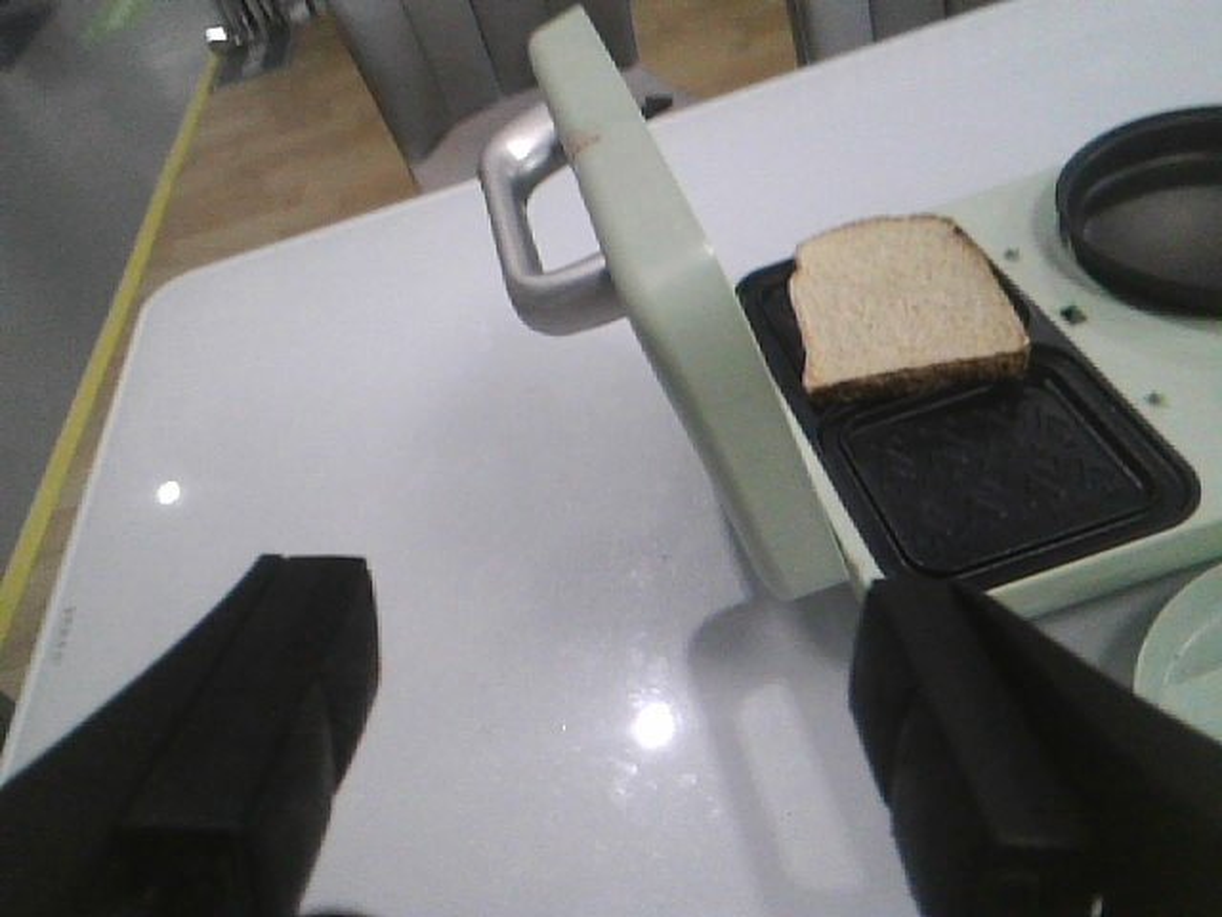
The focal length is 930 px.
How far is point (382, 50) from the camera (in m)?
1.44
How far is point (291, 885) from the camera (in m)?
0.08
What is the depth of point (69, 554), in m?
0.62
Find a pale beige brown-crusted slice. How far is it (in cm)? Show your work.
Location: (902, 306)
Edge pixels: (797, 318), (1001, 289)
Apparent size = sqrt((1001 - 797)^2 + (318 - 289)^2) = 206 px
Real size: about 10.2 cm
Distance = focal length * real size / apparent size = 930 * 10.2 / 206 = 46.0 cm
